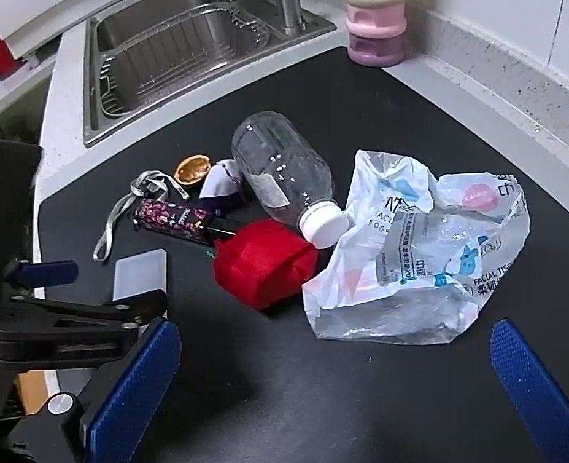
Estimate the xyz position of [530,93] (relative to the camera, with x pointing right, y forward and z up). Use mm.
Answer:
(245, 304, 140)

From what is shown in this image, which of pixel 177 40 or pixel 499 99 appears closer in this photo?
pixel 499 99

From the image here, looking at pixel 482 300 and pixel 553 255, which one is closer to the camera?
pixel 482 300

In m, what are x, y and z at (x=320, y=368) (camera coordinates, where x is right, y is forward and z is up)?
(0.022, 0.236, -0.090)

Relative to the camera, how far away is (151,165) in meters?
0.395

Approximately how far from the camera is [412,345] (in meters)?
0.230

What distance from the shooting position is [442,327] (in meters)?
0.217

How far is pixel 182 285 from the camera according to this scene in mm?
296

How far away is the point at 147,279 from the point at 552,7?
0.433m

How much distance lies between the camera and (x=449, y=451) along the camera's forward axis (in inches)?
7.28

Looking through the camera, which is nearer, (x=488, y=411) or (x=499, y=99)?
(x=488, y=411)

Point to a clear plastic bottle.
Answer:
(281, 170)

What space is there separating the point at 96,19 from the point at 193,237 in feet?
3.207

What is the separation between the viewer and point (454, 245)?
0.721ft

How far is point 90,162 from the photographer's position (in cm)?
43.0

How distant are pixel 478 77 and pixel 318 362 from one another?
34.9 cm

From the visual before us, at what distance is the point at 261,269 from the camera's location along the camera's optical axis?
0.238m

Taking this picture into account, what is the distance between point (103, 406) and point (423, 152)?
0.323 metres
